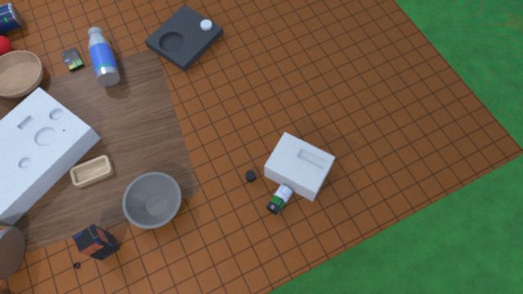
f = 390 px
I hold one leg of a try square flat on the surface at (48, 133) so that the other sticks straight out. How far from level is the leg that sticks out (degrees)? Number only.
89
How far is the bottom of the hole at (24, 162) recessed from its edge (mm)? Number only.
6
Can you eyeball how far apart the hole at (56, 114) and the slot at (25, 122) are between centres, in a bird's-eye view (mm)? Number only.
58
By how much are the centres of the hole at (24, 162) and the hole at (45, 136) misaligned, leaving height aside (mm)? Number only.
59
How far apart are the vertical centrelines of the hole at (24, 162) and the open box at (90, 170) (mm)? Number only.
107
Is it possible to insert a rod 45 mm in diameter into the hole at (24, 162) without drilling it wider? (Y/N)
N
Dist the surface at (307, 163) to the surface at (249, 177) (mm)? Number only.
111
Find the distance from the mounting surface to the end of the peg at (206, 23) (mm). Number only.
7
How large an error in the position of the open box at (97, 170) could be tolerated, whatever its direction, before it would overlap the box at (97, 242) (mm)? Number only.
113
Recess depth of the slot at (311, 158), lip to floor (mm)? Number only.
5
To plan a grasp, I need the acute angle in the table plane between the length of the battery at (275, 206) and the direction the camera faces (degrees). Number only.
35
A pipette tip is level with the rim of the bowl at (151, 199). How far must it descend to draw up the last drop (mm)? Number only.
34
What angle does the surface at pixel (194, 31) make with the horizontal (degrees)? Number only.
0
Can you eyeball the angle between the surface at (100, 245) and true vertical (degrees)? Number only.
0
